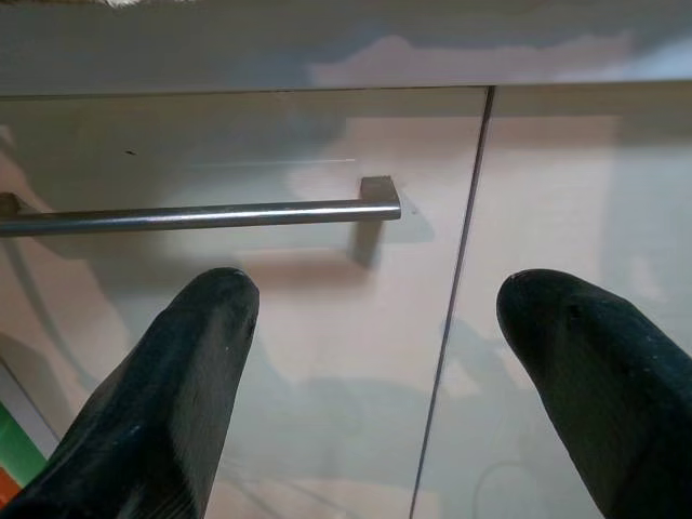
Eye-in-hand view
* **d(the steel bar handle @ (204,214), the spot at pixel (54,228)) (cm):** 6.1
* **d(the spot at pixel (69,381), the spot at pixel (528,359)) (cm):** 30.6
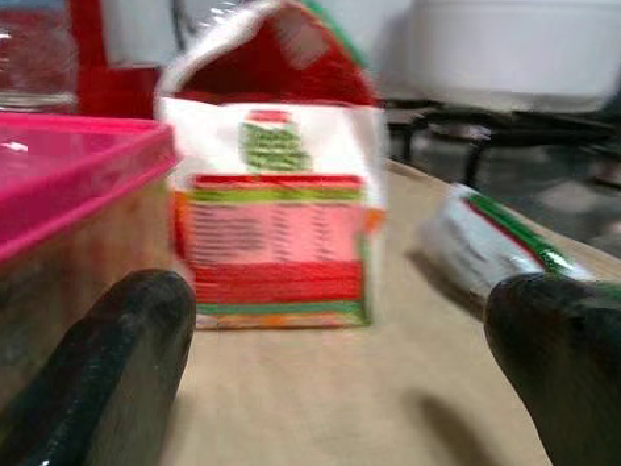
* **d(the spot at pixel (20,80), the small carton @ (276,202)) (cm):** 15.0
* **d(the spot at pixel (342,388), the spot at pixel (446,57)) (cm):** 37.1
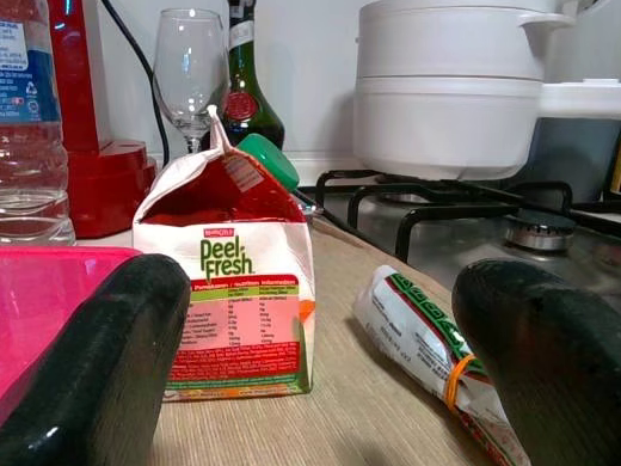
* **d(the spot at pixel (424,6), the rolled packet @ (430,347)) (cm):** 35.4
* **d(the small carton @ (229,301), the spot at pixel (518,124)) (cm):** 38.5
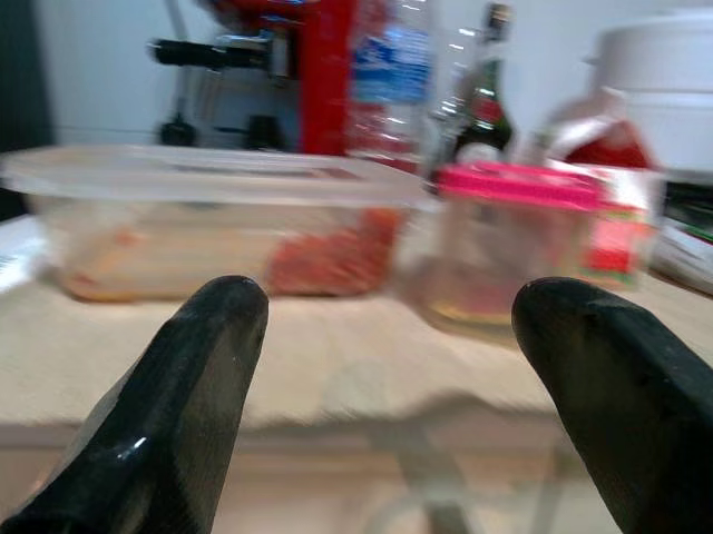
* **d(the spot at pixel (384,353), the spot at pixel (435,444)) (cm):** 4.2
* **d(the spot at pixel (596,128), the spot at pixel (89,305)) (cm):** 27.5
